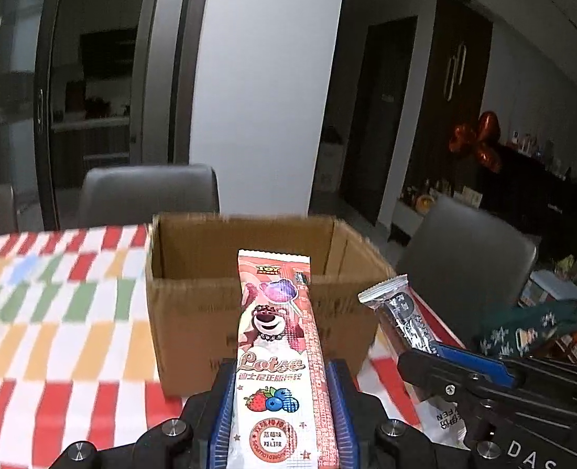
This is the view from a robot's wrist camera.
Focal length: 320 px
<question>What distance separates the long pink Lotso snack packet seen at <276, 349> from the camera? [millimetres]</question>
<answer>~115 mm</answer>
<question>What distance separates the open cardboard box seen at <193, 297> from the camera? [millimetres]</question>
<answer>~246 mm</answer>
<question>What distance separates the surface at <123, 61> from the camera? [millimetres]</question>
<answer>~2775 mm</answer>
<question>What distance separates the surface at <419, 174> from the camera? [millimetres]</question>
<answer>~2575 mm</answer>
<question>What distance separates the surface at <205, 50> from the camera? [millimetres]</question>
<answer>~1184 mm</answer>
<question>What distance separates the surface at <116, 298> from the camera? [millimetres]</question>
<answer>~435 mm</answer>
